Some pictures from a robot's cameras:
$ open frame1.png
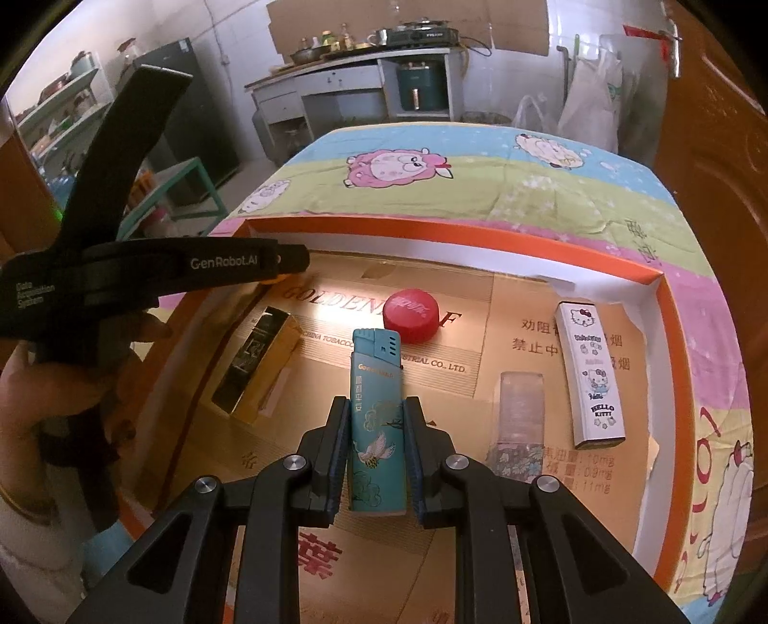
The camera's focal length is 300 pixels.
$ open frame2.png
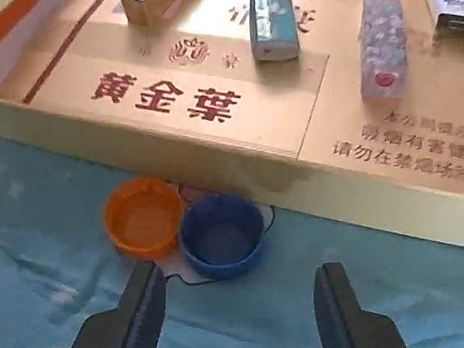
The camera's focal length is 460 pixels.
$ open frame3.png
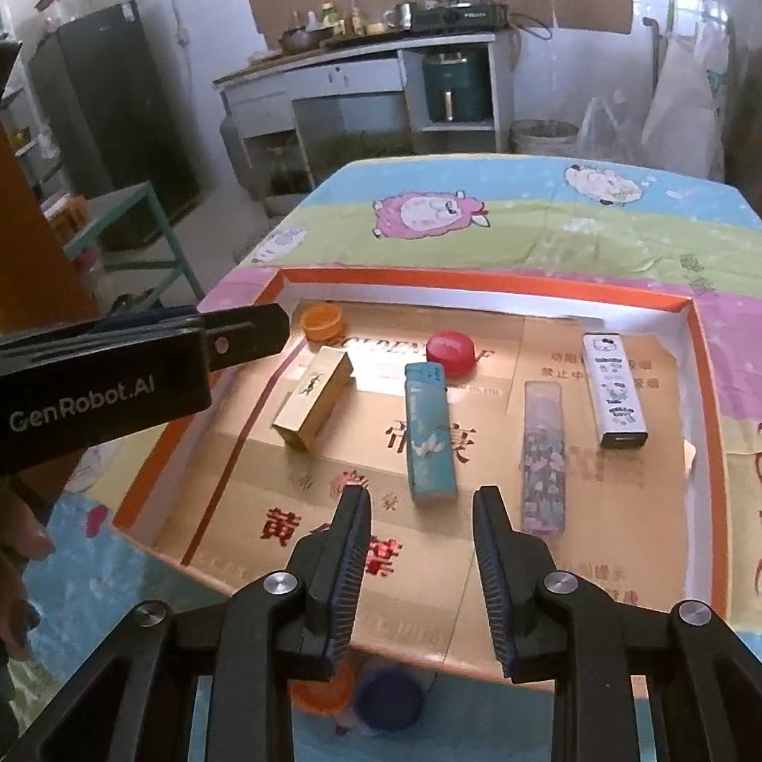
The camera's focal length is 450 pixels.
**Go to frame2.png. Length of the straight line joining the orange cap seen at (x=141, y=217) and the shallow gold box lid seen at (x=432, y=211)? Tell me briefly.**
Looks like 10.6 centimeters.

